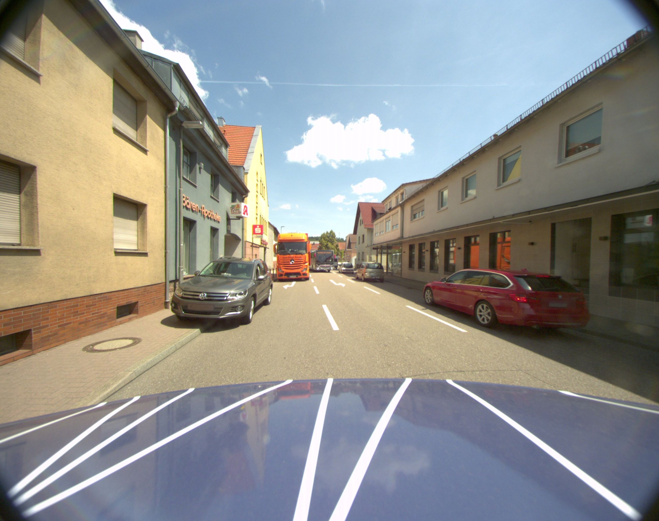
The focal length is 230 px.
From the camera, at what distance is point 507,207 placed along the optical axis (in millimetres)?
9652

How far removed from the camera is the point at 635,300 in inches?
225

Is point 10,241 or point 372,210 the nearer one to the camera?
point 10,241

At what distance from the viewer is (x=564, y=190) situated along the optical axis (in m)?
7.40

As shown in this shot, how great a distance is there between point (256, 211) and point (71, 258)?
1663 cm

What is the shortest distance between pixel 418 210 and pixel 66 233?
744 inches

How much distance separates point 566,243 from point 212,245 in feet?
46.1

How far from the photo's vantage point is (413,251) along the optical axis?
19998 mm

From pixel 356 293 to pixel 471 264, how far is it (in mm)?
6566

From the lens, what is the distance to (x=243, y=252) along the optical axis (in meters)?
15.5

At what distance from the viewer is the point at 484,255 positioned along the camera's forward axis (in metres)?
10.9

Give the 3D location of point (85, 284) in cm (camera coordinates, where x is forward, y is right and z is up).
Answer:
(440, -467, -39)

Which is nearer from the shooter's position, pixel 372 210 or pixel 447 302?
pixel 447 302

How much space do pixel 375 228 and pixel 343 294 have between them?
2129cm

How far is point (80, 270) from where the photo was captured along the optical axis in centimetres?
430

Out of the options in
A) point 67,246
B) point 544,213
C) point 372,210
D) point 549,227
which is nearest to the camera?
point 67,246

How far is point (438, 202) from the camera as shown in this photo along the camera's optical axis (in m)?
15.1

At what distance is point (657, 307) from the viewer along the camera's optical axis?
210 inches

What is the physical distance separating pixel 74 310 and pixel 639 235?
12.5 meters

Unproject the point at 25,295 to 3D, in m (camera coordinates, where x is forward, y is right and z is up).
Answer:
(3.45, -4.55, -0.49)

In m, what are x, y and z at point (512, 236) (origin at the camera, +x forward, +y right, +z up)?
(9.32, 7.32, 1.07)

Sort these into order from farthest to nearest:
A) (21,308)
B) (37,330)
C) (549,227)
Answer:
1. (549,227)
2. (37,330)
3. (21,308)

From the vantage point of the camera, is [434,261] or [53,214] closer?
[53,214]
